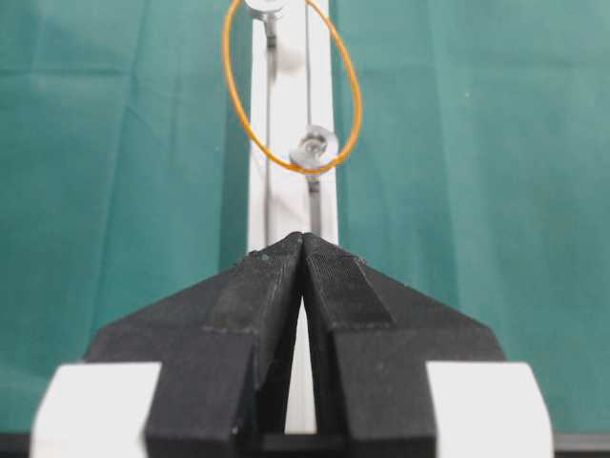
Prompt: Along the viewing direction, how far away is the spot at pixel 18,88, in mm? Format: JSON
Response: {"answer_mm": 486}

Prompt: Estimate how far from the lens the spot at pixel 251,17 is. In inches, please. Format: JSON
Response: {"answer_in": 19.6}

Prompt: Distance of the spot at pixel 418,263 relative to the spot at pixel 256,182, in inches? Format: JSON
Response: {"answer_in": 5.0}

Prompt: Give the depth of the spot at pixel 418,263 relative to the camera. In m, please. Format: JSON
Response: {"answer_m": 0.410}

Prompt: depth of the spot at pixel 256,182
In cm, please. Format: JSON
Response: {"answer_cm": 43.2}

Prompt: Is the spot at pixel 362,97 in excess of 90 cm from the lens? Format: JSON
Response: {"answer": false}

